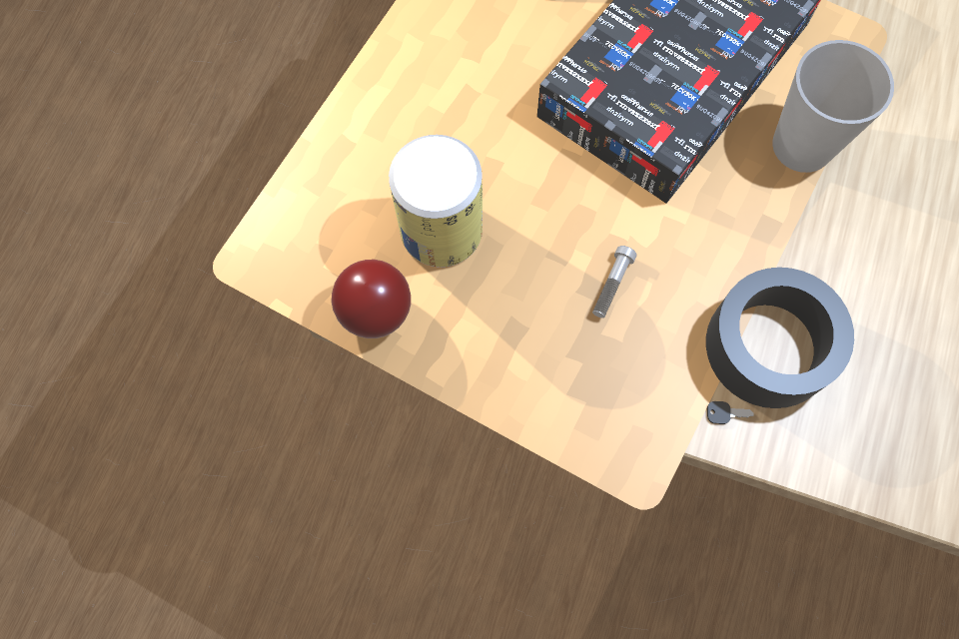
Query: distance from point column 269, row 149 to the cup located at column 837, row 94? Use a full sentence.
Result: As the crow flies, point column 269, row 149 to the cup located at column 837, row 94 is 1082 mm.
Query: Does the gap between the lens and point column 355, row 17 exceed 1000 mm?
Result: Yep
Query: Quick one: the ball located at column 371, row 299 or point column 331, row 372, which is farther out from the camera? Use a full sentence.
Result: Of the pair point column 331, row 372 and the ball located at column 371, row 299, the one farther out is point column 331, row 372.
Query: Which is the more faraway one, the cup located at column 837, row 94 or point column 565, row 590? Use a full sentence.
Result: In this photo, of the cup located at column 837, row 94 and point column 565, row 590, the more distant one is point column 565, row 590.
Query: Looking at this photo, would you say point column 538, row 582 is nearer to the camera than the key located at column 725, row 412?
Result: Nope
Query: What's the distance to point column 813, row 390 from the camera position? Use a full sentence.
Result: The range from the camera to point column 813, row 390 is 723 mm.
